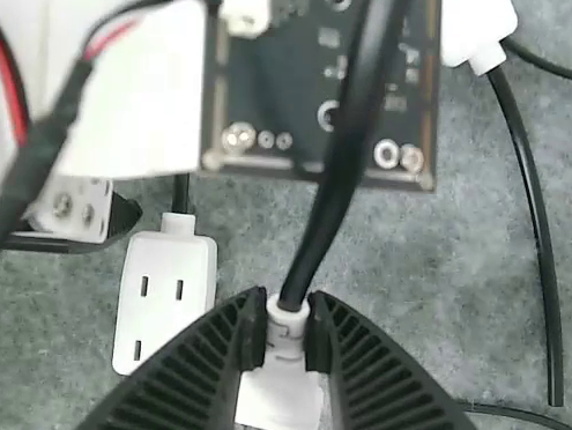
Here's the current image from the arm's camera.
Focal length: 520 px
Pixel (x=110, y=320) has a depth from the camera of 20.0 cm.
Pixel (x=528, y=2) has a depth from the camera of 19.9 cm.
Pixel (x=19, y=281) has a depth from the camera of 20.1 cm.
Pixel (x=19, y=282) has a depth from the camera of 20.1 cm.
